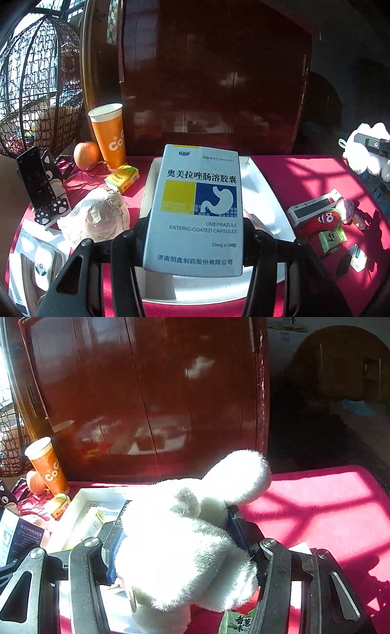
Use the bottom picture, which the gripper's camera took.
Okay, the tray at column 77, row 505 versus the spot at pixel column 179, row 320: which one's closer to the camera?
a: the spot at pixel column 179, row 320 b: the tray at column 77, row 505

a

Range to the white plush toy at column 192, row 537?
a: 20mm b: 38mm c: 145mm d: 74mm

d

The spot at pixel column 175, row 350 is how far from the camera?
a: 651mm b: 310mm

b

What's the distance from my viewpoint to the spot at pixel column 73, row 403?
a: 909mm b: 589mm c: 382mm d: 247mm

c

